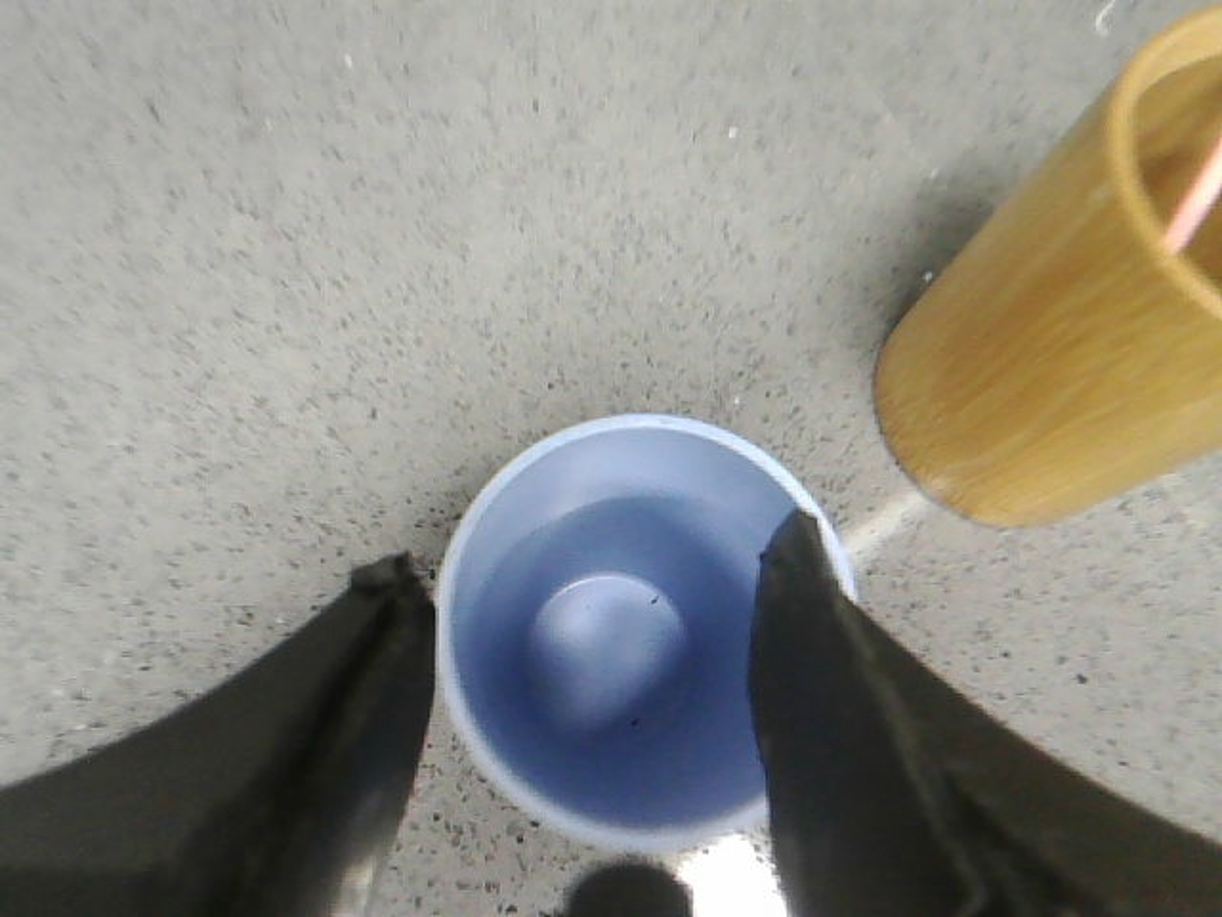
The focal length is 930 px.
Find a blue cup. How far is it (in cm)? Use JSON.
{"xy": [600, 572], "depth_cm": 26.9}
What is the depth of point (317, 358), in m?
0.294
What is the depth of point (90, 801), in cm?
6.5
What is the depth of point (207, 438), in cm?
28.3
